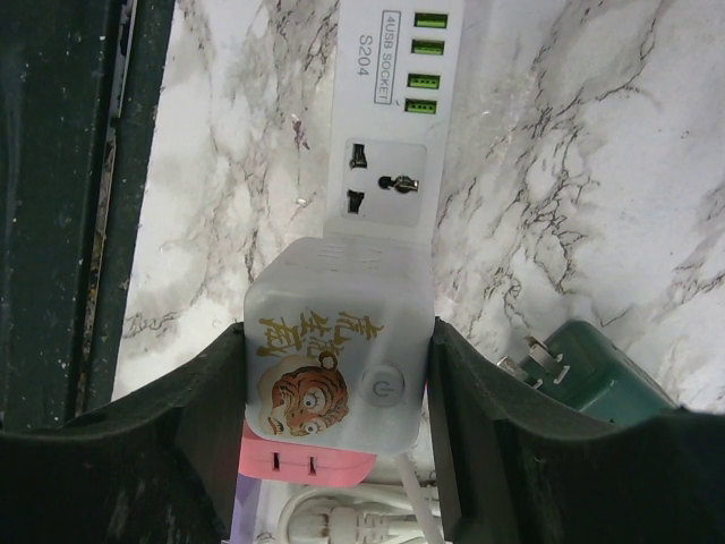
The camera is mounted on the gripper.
Q: How far away from the viewer does point (x=307, y=303) sit, in inches?
A: 5.0 in
Q: Depth estimate for point (x=34, y=153), please. Answer in inches.
A: 9.7 in
Q: i need the depth for point (x=26, y=229)
Answer in inches.
A: 10.2 in
Q: What's the depth of point (x=248, y=467) in this frame, in inches?
A: 5.9 in
Q: From the camera, how far is point (x=572, y=273), in inches?
A: 8.5 in
Q: What distance separates point (x=248, y=467) from point (x=307, y=303), in inches?
A: 2.6 in
Q: If I'm looking through this camera, how far away is point (x=74, y=329), in inches?
A: 10.9 in
